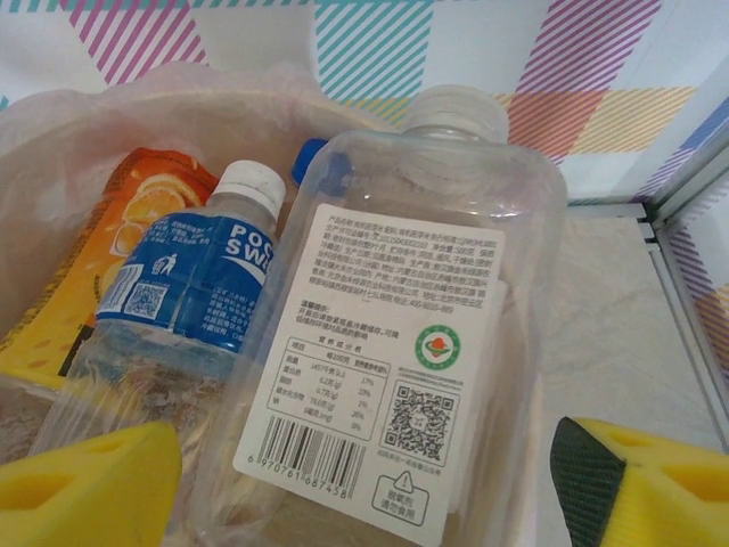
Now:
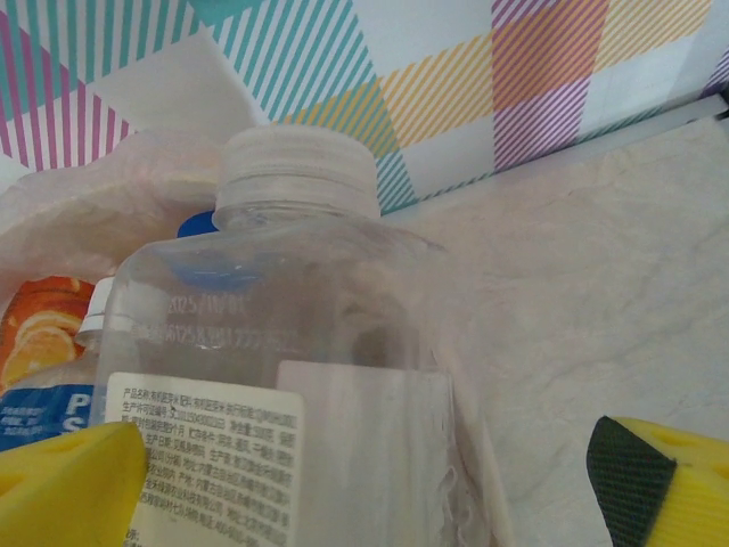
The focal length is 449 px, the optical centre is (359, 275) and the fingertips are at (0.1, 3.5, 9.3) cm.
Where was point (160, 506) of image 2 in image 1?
[353, 292]
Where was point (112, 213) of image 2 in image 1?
[246, 114]
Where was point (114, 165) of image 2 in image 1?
[268, 79]
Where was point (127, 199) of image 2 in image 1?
[270, 107]
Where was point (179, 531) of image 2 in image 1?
[371, 307]
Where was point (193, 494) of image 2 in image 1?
[388, 285]
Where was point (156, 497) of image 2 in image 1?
[350, 287]
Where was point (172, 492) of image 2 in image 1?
[367, 284]
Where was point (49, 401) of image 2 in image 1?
[215, 225]
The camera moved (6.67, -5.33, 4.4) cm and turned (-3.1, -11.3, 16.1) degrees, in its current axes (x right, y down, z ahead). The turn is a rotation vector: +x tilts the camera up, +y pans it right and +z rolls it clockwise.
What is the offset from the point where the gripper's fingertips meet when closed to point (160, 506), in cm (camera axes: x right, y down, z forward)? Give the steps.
In image 1: (353, 292)
Lens distortion: small
Corrected for the turn = (353, 292) rotated by (3.1, 11.3, -16.1) degrees = (443, 256)
Shift in x = 443 - 160 = 283 px
Pixels from centre = 443 - 359 = 84 px
Depth = (focal length * move right - pixels from centre * move ahead) / shift = (449 * 6.67 - 84 * 4.4) / 283 = (2994.83 - 369.6) / 283 = 2625.23 / 283 = 9.3 cm
Right of the camera = (x - centre x) * depth / focal length = (160 - 359) * 9.3 / 449 = -4.1 cm
Down from the camera = (y - centre y) * depth / focal length = (506 - 275) * 9.3 / 449 = 4.8 cm
Offset = (right, down, depth) - fingertips = (-4.1, 4.8, 9.3) - (0.1, 3.5, 9.3) = (-4.2, 1.3, 0.0) cm
Would the fingertips close on that exact spot? maybe
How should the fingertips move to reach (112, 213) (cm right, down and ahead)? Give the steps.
In image 1: (246, 114)
Lens distortion: small
Corrected for the turn = (246, 114) rotated by (3.1, 11.3, -16.1) degrees = (292, 118)
Shift in x = 292 - 112 = 180 px
Pixels from centre = 292 - 359 = -67 px
Depth = (focal length * move right - pixels from centre * move ahead) / shift = (449 * 6.67 - (-67) * 4.4) / 180 = (2994.83 - (-294.8)) / 180 = 3289.63 / 180 = 18.3 cm
Right of the camera = (x - centre x) * depth / focal length = (112 - 359) * 18.3 / 449 = -10.1 cm
Down from the camera = (y - centre y) * depth / focal length = (213 - 275) * 18.3 / 449 = -2.5 cm
Offset = (right, down, depth) - fingertips = (-10.1, -2.5, 18.3) - (0.1, 3.5, 9.3) = (-10.2, -6.0, 9.0) cm
Would the fingertips close on that exact spot? no
